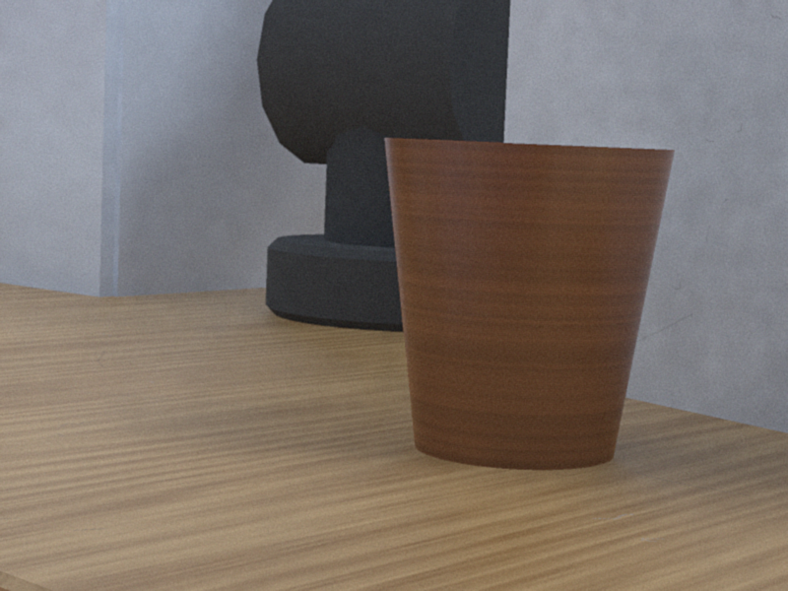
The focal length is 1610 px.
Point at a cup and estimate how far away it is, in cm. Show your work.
Location: (522, 294)
Endpoints: (516, 469), (529, 144)
Apparent size = √((529 − 516)² + (469 − 144)²) = 325 px
Physical size ≈ 8.4 cm
Distance = focal length × physical size ÷ apparent size = 1610 × 8.4 ÷ 325 = 41.6 cm
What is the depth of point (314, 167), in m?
0.898
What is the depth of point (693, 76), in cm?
51.2
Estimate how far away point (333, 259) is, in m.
0.699
